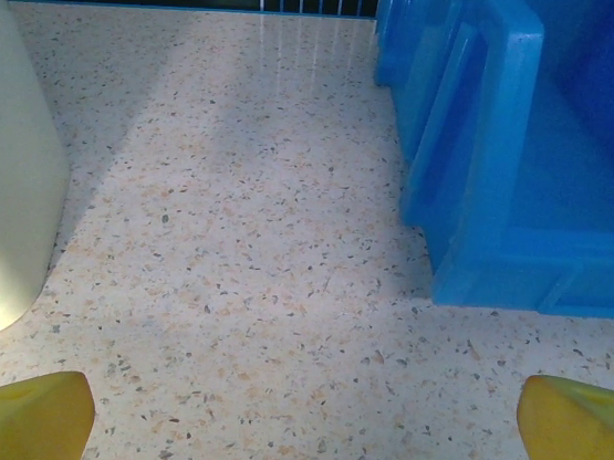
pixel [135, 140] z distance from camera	252 mm
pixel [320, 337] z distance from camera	177 mm
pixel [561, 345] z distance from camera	184 mm
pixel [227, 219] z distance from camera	216 mm
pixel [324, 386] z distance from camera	163 mm
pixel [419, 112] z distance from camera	203 mm
